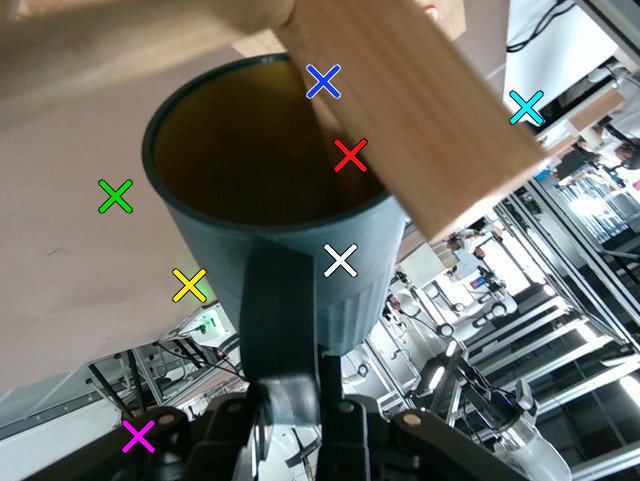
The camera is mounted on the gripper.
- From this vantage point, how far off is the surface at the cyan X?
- 128.2 cm or so.
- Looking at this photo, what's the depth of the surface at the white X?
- The depth is 10.3 cm.
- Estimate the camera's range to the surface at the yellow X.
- The depth is 90.9 cm.
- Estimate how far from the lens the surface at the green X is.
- It's roughly 48.6 cm from the lens.
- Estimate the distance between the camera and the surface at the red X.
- 11.9 cm, roughly.
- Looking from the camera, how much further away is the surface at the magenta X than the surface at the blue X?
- The gap is 2.1 cm.
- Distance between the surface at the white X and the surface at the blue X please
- 4.4 cm
